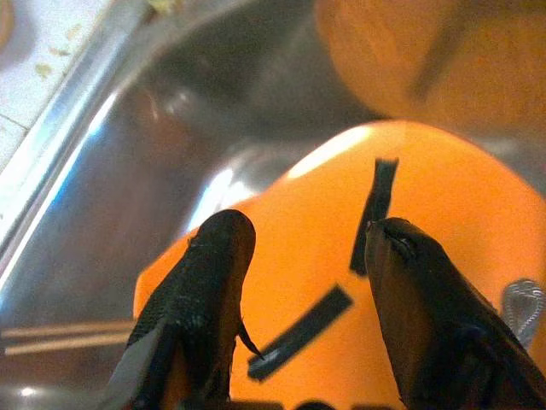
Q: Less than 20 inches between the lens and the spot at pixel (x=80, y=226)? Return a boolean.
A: True
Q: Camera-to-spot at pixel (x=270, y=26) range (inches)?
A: Approximately 9.2 inches
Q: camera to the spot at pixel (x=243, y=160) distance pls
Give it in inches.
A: Approximately 14.7 inches
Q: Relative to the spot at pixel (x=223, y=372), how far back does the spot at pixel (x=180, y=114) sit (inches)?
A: Approximately 10.5 inches
